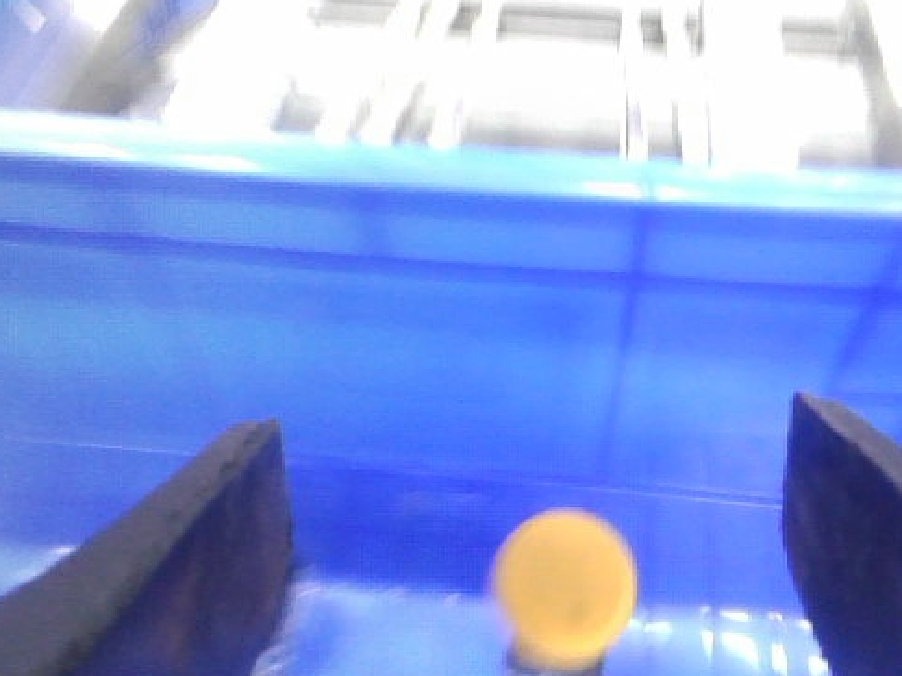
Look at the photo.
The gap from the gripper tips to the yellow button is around 14.5 cm.
